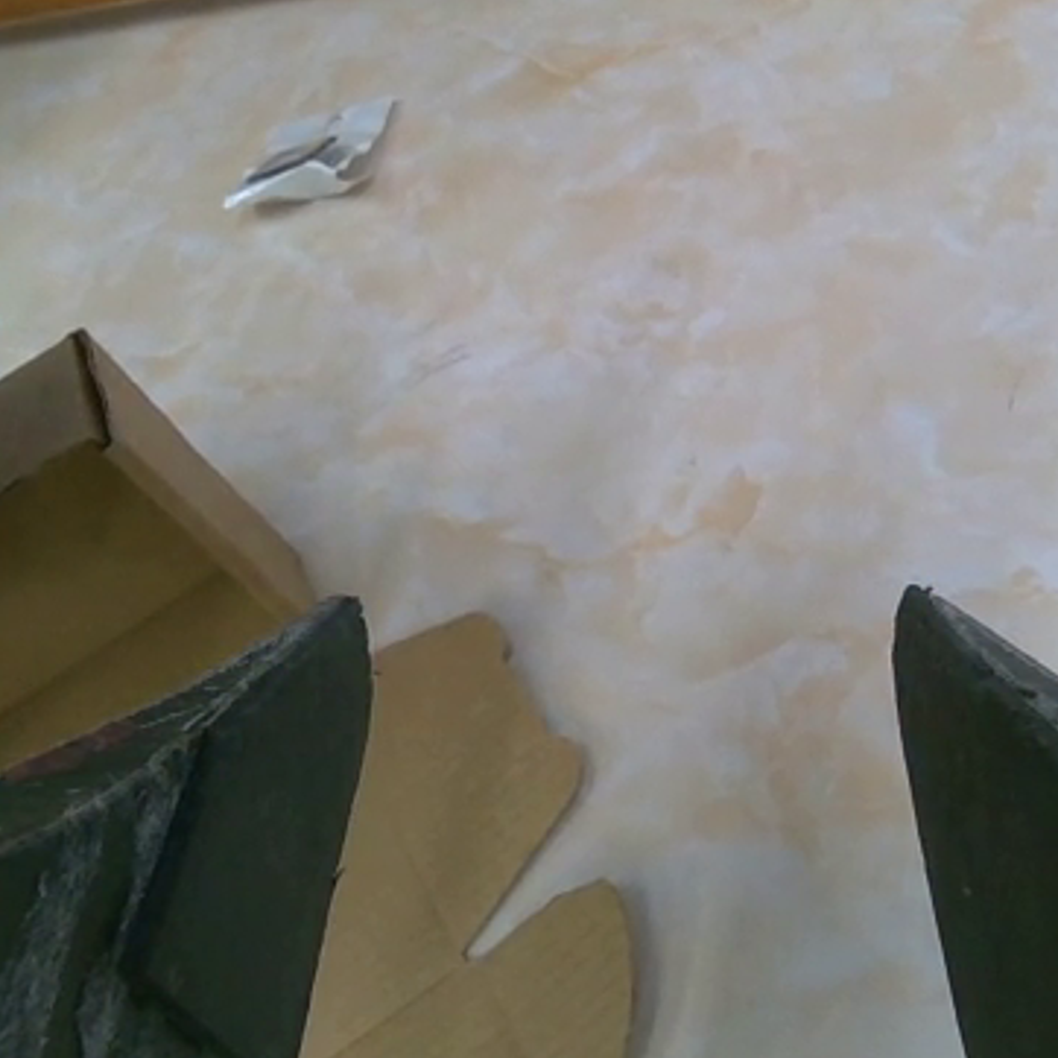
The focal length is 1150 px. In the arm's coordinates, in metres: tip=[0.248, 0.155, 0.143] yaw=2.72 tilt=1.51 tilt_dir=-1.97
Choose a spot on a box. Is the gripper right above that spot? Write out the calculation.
Box: pixel (121, 571)
Going straight down, the gripper lands at: (791, 895)
Gap right in the image ≈ -0.164 m
Gap up in the image ≈ 0.081 m
Image right, in the arm's axes = (cos(yaw), sin(yaw)) = (cos(2.72), sin(2.72)) = (-0.912, 0.409)
Image up, in the arm's axes = (-sin(yaw), cos(yaw)) = (-0.409, -0.912)
Move = gap right · image right + gap up · image up = -0.164 · (-0.912, 0.409) + 0.081 · (-0.409, -0.912) = (0.116, -0.141) m
Target = tip + move = (0.248, 0.155) + (0.116, -0.141) = (0.364, 0.014) m
Distance to move = √(0.116² + (-0.141)²) = 0.183 m
Lined up (within 0.02 m)? 0.183 ≥ 0.02, so no
